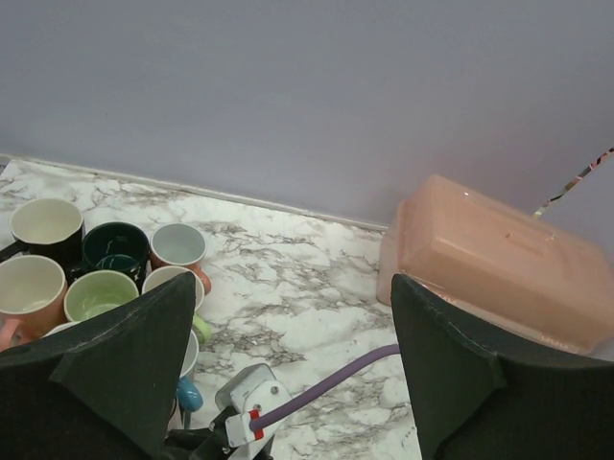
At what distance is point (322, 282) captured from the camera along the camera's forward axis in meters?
0.742

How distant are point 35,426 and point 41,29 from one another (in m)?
0.674

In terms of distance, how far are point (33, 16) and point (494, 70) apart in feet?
2.350

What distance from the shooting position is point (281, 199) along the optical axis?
0.830 m

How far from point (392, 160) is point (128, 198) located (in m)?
0.524

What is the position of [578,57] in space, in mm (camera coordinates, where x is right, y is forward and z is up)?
(455, 632, 300)

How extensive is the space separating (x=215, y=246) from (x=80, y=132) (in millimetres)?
315

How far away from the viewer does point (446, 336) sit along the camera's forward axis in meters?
0.089

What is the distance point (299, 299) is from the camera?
69.9cm

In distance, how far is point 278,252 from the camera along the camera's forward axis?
75.1 centimetres

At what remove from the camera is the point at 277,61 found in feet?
1.972

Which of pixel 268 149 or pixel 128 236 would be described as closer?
pixel 128 236

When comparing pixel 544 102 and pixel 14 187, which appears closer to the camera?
pixel 14 187

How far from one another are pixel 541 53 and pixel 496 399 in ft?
2.415

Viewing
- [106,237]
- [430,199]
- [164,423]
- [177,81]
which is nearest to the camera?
[164,423]

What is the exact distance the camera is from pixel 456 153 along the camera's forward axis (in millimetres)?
770

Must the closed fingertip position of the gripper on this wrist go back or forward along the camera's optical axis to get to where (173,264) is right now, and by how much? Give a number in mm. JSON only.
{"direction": "forward", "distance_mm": 385}

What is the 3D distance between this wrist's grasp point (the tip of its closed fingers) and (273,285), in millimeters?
559

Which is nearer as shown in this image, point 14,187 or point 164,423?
point 164,423

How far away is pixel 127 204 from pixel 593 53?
0.859 m

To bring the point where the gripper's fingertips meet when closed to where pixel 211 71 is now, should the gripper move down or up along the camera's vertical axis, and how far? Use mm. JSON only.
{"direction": "up", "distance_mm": 284}

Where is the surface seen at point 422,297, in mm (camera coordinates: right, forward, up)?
(34, 113, -19)

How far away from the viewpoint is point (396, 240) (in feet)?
2.389

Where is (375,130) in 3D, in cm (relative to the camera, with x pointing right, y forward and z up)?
(12.4, 71.5, 19.8)

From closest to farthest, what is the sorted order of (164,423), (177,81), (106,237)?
1. (164,423)
2. (106,237)
3. (177,81)

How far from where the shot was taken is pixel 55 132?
66.5cm

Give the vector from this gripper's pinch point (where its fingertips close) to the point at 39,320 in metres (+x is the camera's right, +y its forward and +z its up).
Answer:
(-0.323, 0.304, -0.086)
